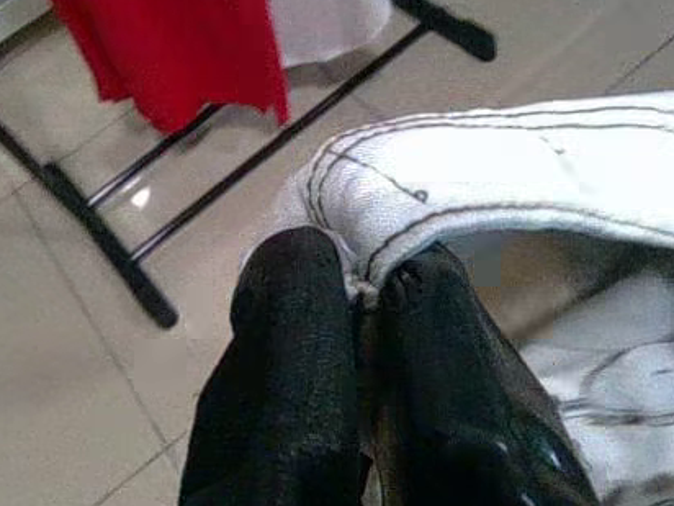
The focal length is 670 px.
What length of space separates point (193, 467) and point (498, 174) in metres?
0.057

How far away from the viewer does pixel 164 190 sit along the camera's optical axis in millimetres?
1049

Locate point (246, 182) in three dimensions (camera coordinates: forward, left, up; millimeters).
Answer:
(1023, 143, 109)

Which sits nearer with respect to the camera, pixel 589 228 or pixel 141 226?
pixel 589 228

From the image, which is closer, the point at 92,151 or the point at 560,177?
the point at 560,177

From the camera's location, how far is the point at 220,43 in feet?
2.686

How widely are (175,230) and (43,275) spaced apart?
0.215 meters

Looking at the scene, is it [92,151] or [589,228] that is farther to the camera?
[92,151]

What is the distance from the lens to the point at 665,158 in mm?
113

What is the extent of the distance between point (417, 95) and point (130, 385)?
0.609 m

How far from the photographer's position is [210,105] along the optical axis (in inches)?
43.20

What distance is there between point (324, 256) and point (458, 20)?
1.055 metres

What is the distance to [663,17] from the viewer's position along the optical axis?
1.022 metres

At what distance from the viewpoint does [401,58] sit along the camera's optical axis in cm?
107.5

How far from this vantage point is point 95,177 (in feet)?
3.529

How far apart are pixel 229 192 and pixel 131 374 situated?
1.005ft

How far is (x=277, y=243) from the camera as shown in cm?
7.9

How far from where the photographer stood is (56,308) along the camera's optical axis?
3.186ft

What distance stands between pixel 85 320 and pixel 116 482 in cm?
23.6

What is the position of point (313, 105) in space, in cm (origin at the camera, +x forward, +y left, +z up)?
(106.3, 4.0, 23.8)

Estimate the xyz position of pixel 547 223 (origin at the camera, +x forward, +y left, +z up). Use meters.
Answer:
(0.096, -0.030, 0.004)
